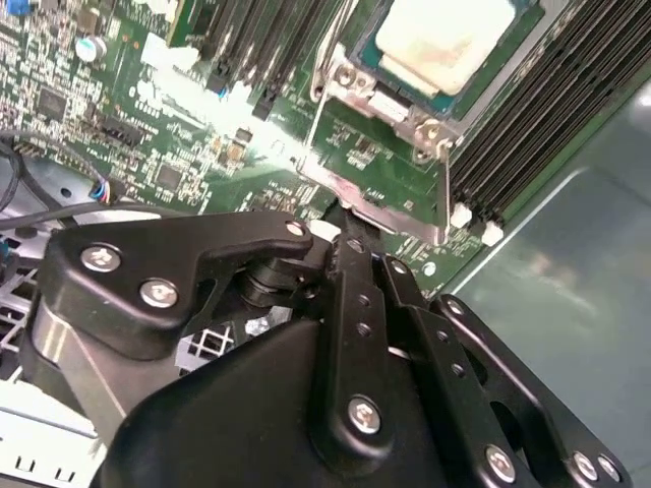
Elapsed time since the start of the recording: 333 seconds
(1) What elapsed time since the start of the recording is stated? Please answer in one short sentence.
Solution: The stated elapsed time is 333 seconds.
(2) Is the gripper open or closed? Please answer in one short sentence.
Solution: The gripper appears to be closed, or nearly so, with its fingers brought together near the metal frame.
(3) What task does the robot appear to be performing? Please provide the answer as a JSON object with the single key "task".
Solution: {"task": "manipulating the metal retention frame or lever of a CPU socket on a green circuit board"}
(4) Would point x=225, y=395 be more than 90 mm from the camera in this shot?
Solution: No
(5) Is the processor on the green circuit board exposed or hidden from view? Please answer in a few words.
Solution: Exposed, at least in part
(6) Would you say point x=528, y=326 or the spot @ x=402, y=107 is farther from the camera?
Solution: Point x=528, y=326
